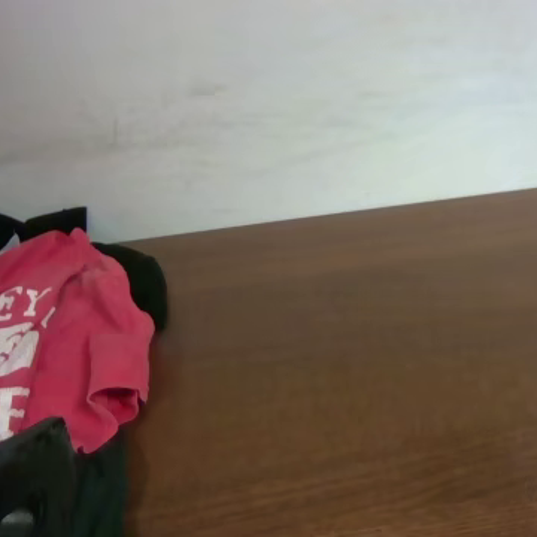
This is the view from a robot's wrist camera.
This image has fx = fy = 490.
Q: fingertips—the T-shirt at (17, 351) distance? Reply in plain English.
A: Roughly 34.5 centimetres.
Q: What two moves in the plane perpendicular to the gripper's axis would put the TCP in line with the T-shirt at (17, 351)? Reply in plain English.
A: It's 22.0 centimetres to the left and 14.2 centimetres down.
